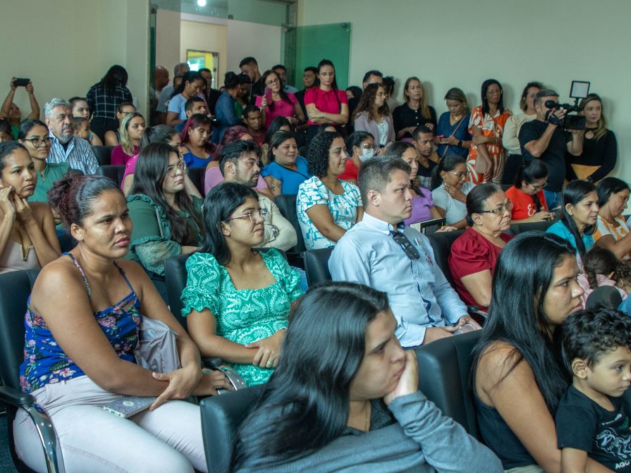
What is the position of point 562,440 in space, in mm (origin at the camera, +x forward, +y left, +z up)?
(1683, -561, -467)

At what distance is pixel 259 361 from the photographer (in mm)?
2267

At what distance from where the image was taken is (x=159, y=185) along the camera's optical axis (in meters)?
3.31

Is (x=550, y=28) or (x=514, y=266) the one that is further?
(x=550, y=28)

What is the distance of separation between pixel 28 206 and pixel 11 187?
123 mm

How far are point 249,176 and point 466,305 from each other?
4.37ft

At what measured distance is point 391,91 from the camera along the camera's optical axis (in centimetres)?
879

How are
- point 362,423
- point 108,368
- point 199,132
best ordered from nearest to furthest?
1. point 362,423
2. point 108,368
3. point 199,132

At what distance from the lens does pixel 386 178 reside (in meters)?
2.82

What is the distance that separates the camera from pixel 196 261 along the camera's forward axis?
240cm

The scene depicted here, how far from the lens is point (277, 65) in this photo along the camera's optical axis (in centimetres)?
905

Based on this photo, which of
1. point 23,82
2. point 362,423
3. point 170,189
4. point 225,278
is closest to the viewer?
point 362,423

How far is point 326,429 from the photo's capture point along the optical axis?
4.25 feet

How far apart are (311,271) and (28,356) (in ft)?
3.93

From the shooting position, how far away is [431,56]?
8.56m

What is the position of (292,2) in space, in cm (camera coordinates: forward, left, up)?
(964, 31, 305)

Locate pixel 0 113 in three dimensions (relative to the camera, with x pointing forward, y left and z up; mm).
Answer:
(7309, 3260, 1279)

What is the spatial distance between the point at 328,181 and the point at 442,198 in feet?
3.28

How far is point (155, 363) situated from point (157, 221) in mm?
1260

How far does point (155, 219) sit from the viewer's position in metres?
3.25

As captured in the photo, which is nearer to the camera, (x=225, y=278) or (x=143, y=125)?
(x=225, y=278)

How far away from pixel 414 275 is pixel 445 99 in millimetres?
5561

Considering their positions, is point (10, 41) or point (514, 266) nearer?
point (514, 266)
